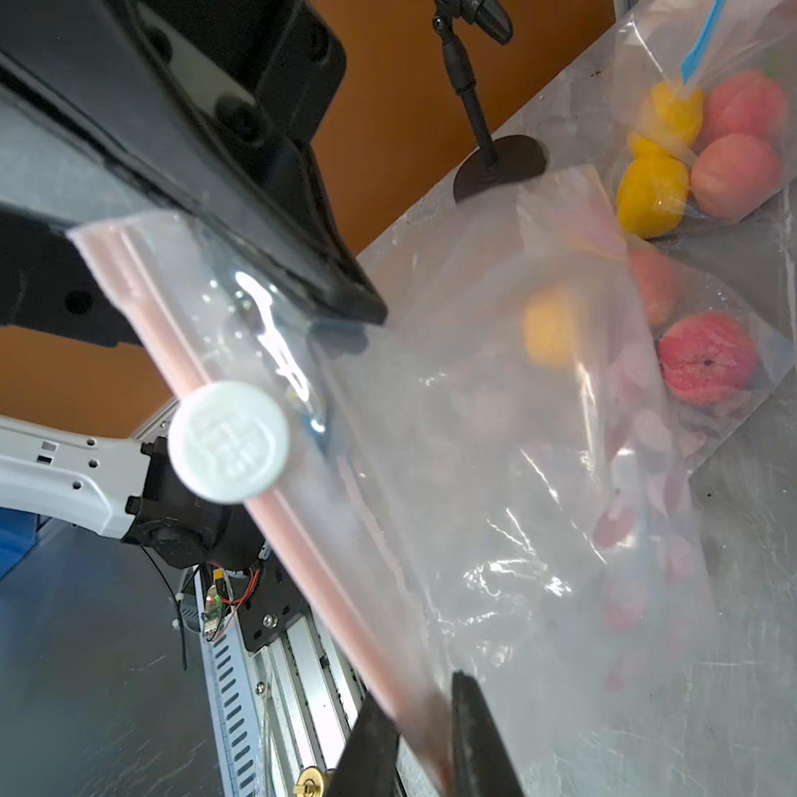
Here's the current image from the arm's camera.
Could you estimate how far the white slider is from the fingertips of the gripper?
roughly 6 centimetres
